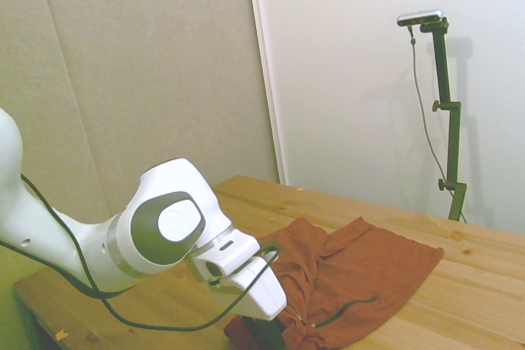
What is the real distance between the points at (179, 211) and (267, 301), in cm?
16.3
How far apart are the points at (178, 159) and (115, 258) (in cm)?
15.5
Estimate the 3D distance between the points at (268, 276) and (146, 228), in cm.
17.0
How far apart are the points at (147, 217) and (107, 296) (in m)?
0.148
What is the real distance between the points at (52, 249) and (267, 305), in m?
0.274
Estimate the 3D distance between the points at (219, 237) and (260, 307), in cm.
11.2
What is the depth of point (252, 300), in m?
0.498
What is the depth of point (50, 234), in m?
0.476
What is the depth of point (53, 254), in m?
0.476
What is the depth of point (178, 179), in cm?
54.1
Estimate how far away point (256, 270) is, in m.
0.512
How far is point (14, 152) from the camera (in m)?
0.387
